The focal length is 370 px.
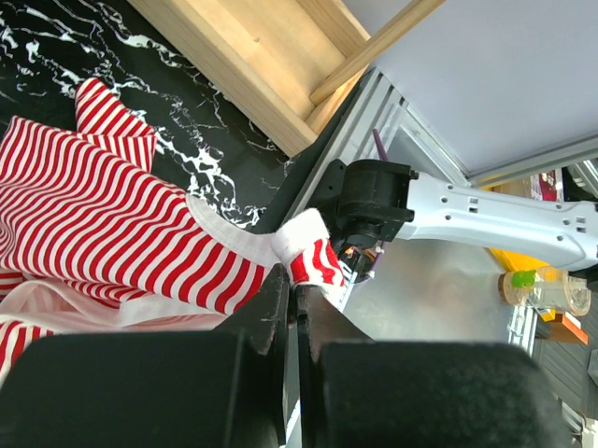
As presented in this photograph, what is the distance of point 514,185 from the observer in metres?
0.712

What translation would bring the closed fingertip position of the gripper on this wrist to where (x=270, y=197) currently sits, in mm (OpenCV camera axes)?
(-36, -58, 318)

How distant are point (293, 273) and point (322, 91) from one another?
0.433 m

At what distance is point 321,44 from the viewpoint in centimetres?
56.1

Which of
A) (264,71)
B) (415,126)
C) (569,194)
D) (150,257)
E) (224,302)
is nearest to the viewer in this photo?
(224,302)

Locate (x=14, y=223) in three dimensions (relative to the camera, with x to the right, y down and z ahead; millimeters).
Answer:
(-217, -3, 273)

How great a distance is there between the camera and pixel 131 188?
29.6 cm

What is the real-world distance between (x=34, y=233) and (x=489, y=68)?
611mm

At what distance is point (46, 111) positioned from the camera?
34.8 centimetres

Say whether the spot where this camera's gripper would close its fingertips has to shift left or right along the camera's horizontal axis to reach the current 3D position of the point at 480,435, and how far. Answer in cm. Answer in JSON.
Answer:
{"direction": "right", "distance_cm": 1.7}

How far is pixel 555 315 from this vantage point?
2.661ft

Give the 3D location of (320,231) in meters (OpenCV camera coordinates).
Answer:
(0.007, 0.001, 0.129)

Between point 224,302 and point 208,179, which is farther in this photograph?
point 208,179

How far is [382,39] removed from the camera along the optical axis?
411 millimetres

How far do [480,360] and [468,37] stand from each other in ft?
2.016

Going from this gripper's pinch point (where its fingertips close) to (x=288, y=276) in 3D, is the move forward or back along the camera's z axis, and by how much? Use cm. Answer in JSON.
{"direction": "back", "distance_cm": 2.3}

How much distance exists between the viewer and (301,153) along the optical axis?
1.663ft

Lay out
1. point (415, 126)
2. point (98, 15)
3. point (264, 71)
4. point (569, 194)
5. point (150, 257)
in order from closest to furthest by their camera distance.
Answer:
1. point (150, 257)
2. point (98, 15)
3. point (264, 71)
4. point (415, 126)
5. point (569, 194)

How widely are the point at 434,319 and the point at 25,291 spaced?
21.16 inches

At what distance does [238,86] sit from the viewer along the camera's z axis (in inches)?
17.02

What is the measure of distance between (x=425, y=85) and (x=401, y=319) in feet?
1.285

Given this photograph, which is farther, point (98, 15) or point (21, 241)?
point (98, 15)

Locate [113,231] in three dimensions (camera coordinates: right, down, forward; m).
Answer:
(-0.141, 0.003, 0.273)

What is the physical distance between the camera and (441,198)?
36.9 cm

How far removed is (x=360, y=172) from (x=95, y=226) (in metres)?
0.252

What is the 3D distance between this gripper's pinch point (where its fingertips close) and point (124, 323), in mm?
185

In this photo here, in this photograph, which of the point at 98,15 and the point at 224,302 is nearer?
the point at 224,302
